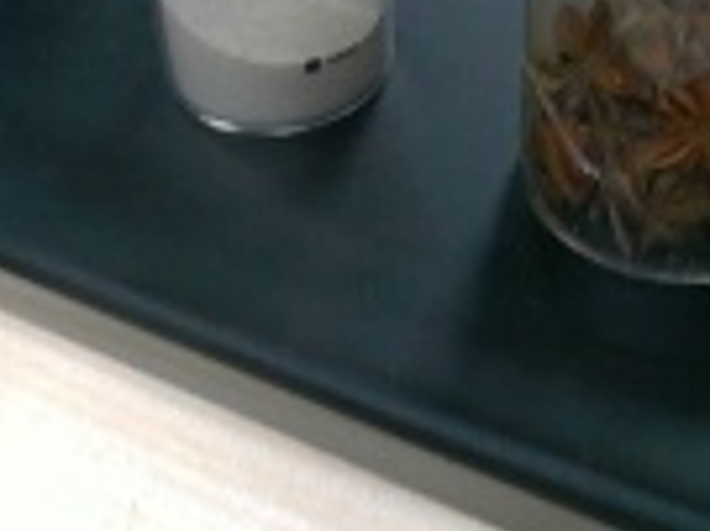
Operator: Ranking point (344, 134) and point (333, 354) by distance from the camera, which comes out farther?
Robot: Point (344, 134)
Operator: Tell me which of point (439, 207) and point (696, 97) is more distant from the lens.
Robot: Point (439, 207)
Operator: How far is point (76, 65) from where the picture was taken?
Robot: 29.9 centimeters
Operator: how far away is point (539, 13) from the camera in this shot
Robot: 22.1 centimeters
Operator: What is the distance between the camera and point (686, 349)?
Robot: 22.9 centimeters
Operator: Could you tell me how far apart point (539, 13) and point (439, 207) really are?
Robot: 5.4 centimeters
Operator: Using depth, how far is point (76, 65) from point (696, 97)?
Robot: 16.4 centimeters
